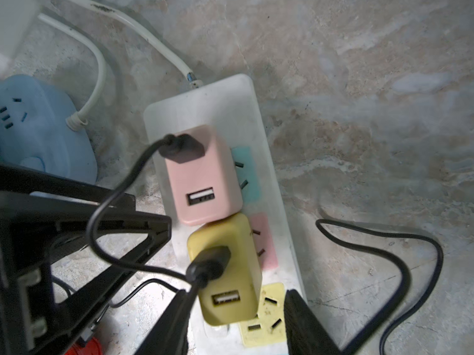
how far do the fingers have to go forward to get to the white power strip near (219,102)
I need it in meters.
0.086 m
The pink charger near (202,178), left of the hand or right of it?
left
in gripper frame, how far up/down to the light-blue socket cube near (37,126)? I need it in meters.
up by 0.052 m
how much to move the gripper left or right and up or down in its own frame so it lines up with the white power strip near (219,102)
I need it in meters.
left by 0.009 m, up by 0.069 m
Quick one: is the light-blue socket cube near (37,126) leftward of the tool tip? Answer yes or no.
yes
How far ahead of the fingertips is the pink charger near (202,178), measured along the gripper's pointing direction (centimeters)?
2.1 cm
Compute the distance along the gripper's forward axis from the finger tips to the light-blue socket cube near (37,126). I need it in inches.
3.6 in
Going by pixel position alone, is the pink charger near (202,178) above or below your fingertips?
above
